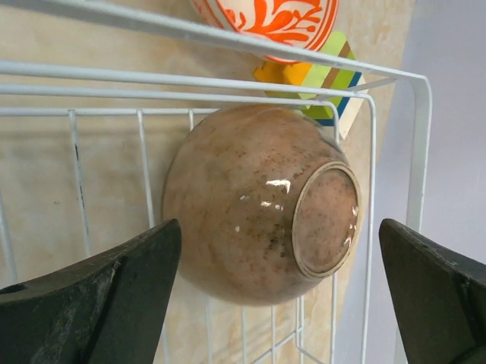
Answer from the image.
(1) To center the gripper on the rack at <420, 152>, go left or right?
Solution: right
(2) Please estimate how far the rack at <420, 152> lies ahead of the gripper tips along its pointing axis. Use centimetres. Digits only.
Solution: 7.4
